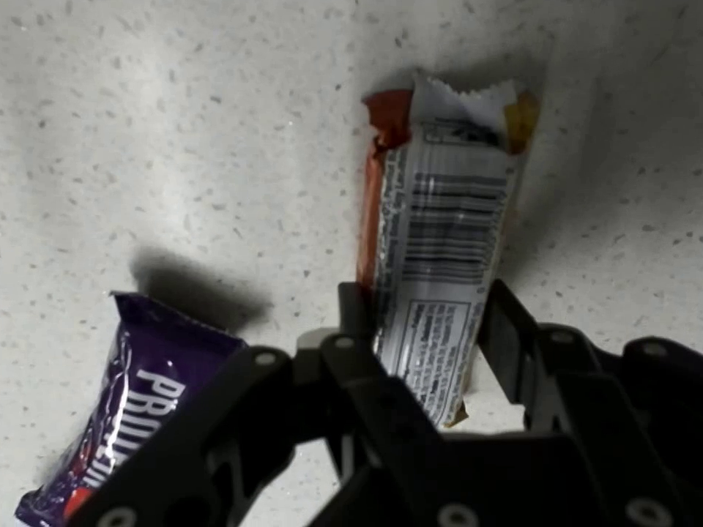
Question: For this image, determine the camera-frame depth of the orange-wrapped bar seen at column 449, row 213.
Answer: 14.0 cm

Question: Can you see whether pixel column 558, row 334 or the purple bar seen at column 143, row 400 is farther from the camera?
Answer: the purple bar seen at column 143, row 400

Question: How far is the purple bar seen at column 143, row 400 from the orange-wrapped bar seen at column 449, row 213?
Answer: 11.6 cm

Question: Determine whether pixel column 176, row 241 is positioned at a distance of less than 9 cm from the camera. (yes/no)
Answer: no

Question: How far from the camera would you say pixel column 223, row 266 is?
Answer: 17.6 cm

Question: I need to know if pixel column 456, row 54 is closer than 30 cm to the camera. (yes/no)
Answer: yes

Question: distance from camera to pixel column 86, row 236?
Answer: 17.2 cm

